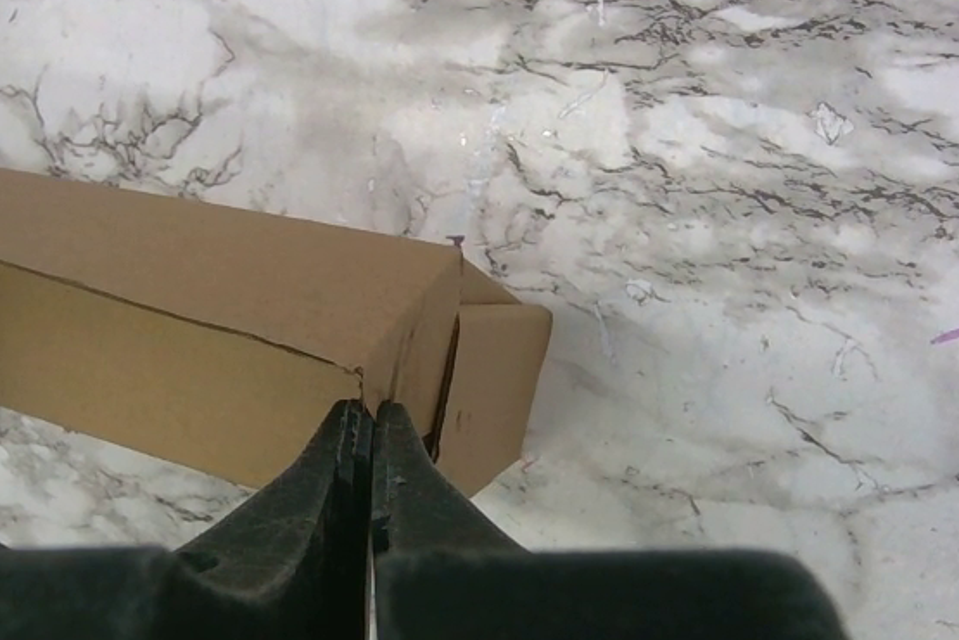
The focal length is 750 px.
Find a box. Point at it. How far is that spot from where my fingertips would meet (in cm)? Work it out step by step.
Where the fingertips would meet: at (375, 420), depth ≈ 14.9 cm
Box: at (130, 294), depth ≈ 15.7 cm
Forward = object depth − fingertip depth = 15.7 − 14.9 = 0.8 cm
Right of the fingertips ≈ -5.2 cm
Down from the fingertips ≈ -2.5 cm
Total distance = √(forward² + right² + down²) = √(0.8² + (-5.2)² + (-2.5)²) = 5.8 cm
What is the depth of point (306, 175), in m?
0.278
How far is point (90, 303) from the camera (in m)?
0.205
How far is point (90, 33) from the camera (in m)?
0.319
